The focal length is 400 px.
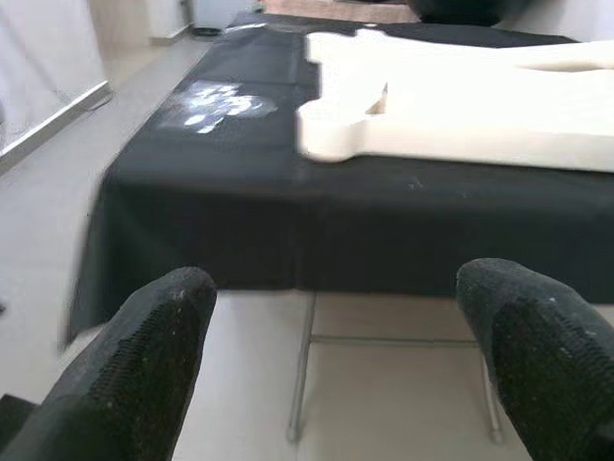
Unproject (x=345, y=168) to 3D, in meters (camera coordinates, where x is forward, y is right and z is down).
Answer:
(0.368, 0.036, -0.057)

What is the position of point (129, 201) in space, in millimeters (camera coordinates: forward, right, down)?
(332, -145, -24)

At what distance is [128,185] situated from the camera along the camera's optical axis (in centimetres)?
33.0

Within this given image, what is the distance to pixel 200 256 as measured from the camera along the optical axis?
0.356 m

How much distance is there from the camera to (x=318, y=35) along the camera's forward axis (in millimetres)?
647

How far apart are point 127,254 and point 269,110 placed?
9.05 inches

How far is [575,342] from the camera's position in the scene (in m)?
0.063

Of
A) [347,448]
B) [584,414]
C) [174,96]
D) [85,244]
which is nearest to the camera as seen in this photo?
[584,414]

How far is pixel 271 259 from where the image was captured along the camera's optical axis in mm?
356

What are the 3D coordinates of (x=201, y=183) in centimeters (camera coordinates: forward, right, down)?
(33.2, -8.6, -3.8)

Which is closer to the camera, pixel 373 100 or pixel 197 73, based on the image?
pixel 373 100

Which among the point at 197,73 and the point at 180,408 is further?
the point at 197,73

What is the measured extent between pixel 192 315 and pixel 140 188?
276 mm

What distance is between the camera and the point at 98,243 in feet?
1.058

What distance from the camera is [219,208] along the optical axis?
33.6 cm

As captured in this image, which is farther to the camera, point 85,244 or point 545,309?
point 85,244

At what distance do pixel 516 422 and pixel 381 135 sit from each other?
330 mm

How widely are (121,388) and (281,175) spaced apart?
0.977 feet

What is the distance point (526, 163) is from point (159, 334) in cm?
40.6

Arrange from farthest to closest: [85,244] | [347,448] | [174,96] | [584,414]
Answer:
[347,448] → [174,96] → [85,244] → [584,414]

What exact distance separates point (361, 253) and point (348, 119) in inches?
4.79

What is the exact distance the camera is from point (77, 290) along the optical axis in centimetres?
31.1

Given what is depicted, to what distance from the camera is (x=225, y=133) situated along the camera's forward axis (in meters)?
0.406
